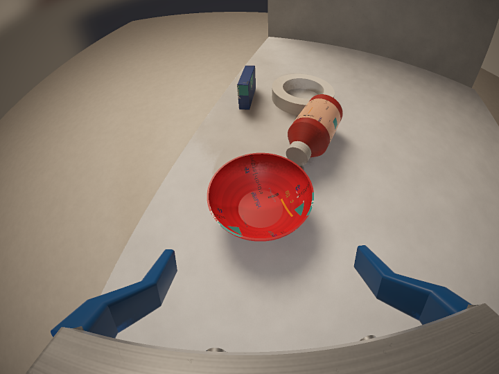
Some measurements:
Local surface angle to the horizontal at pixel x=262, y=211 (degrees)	0
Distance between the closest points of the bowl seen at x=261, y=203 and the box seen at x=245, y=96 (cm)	14.7
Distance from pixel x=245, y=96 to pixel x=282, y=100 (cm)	6.2
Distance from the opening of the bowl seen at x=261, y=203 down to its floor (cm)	3.4
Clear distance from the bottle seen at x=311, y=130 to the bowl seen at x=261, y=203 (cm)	1.7
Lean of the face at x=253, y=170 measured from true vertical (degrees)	43
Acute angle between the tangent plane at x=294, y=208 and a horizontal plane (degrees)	41
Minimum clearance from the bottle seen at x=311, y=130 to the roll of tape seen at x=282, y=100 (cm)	0.8
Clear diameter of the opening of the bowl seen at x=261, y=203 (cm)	11.1
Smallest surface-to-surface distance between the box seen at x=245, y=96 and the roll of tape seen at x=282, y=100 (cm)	3.5
